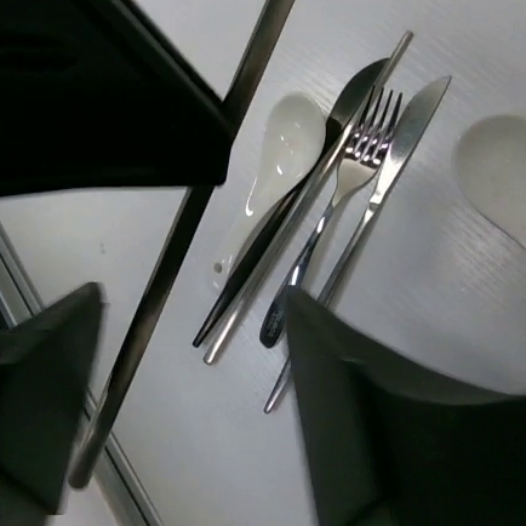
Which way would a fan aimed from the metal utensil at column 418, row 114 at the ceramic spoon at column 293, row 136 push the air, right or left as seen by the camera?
left
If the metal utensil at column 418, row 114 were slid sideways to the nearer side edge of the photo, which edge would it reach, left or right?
right
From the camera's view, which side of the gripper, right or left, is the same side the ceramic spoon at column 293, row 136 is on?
right
